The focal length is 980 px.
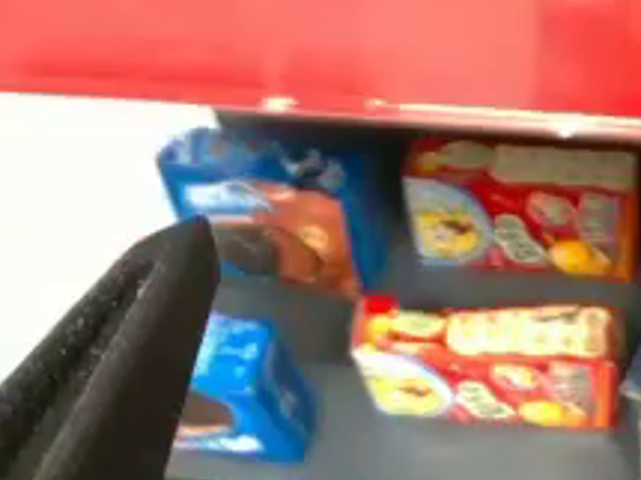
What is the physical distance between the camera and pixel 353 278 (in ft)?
2.107

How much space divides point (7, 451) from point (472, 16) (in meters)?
0.173

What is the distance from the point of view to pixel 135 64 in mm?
273

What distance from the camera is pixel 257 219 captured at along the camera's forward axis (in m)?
0.625

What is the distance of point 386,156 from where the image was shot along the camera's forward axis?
2.125 feet

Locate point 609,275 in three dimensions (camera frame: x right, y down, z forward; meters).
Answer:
(0.188, 0.023, 0.613)

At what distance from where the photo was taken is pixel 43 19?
0.903 ft

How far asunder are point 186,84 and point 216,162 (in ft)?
1.141

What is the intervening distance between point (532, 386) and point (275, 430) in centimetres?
14.8

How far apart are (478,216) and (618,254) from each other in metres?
0.092

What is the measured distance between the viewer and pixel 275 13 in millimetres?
253

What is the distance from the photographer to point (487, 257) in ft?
2.083

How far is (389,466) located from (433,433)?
3.3cm

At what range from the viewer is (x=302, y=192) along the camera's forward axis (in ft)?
1.958

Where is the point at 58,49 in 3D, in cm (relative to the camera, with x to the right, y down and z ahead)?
(-6.7, -5.0, 27.9)

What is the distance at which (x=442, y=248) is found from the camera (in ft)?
2.099

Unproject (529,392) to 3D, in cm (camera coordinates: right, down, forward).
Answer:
(11.8, 8.6, 53.8)

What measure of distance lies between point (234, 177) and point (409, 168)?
0.105m
